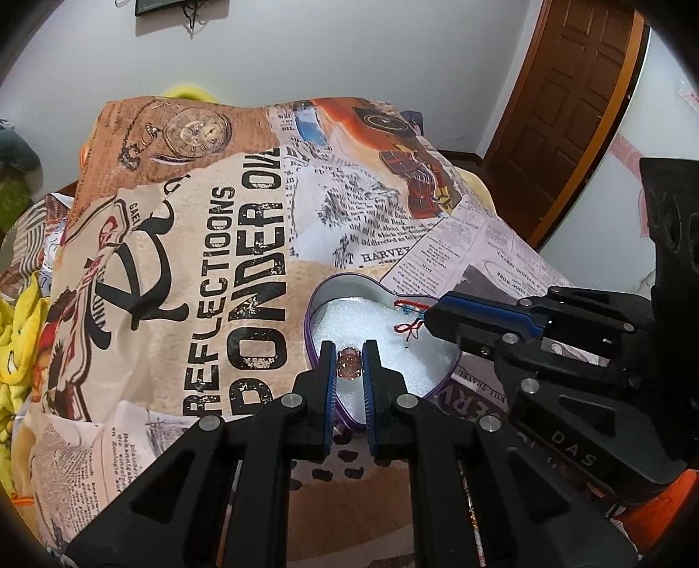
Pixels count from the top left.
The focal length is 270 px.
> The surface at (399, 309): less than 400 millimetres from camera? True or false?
True
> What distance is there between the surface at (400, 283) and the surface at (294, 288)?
A straight line from the surface at (400, 283) to the surface at (294, 288) would be 88 millimetres long.
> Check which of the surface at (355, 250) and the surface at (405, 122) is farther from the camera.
Measured from the camera, the farther of the surface at (355, 250) and the surface at (405, 122) is the surface at (405, 122).
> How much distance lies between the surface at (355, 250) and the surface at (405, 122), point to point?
The Euclidean distance from the surface at (355, 250) to the surface at (405, 122) measures 521 millimetres.
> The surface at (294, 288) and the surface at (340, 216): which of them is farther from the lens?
Comparing the surface at (340, 216) and the surface at (294, 288), the more distant object is the surface at (340, 216).
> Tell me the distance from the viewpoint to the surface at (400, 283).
The distance between the lens and the surface at (400, 283) is 222 millimetres.
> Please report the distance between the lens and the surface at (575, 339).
Along the camera's viewing axis, the surface at (575, 339) is 100 millimetres out.
